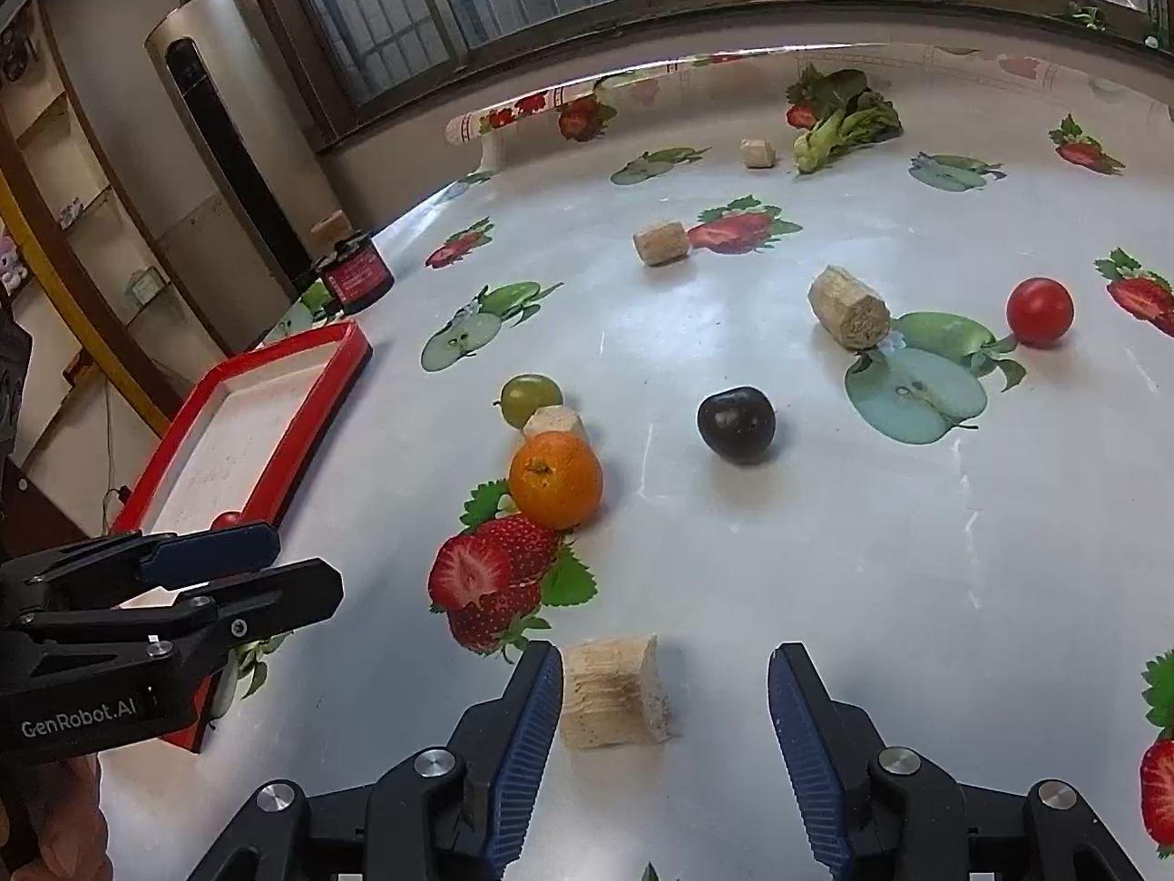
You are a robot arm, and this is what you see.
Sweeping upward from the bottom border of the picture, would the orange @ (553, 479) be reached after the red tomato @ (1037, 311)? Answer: No
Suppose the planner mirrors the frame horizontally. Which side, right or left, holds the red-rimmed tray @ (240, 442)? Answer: Right
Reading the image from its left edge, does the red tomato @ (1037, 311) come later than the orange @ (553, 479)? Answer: Yes
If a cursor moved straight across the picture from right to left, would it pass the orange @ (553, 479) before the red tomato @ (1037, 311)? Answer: No
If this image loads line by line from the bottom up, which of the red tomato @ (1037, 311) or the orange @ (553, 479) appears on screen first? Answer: The orange
